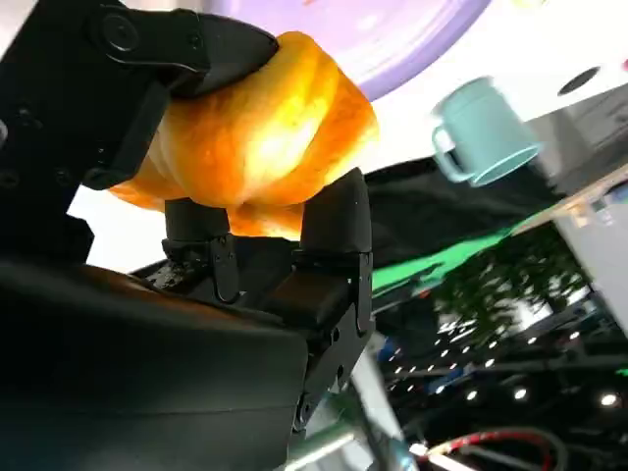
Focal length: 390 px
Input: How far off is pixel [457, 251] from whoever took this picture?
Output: 103 centimeters.
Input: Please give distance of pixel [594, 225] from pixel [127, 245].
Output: 237 centimeters.
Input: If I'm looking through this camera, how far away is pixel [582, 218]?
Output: 195 centimeters.
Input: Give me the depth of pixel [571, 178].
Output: 187 centimeters.
